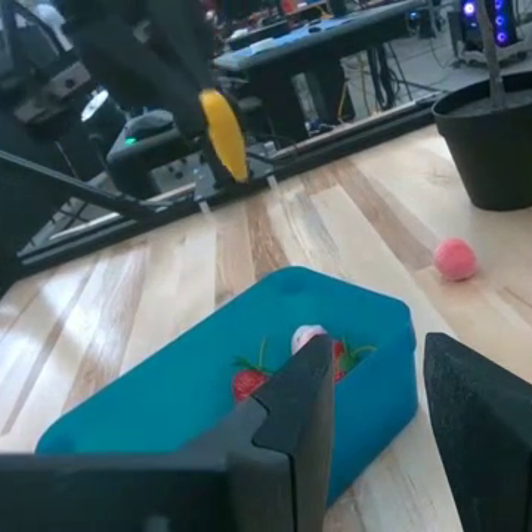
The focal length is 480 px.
Query: To centre the plant pot at (504, 141) in a zoomed-in view, which direction should the image itself be dragged, left or right?
1: right 2: left
Result: 2
Query: Moving the pink ball at (455, 259) which way, right or left, would make it less off-centre in the picture?
1: left 2: right
Result: 1
Query: If the arm reached for the image centre instead of the pink ball at (455, 259), which way would it be off from the pink ball at (455, 259), right or left?
1: right 2: left
Result: 2
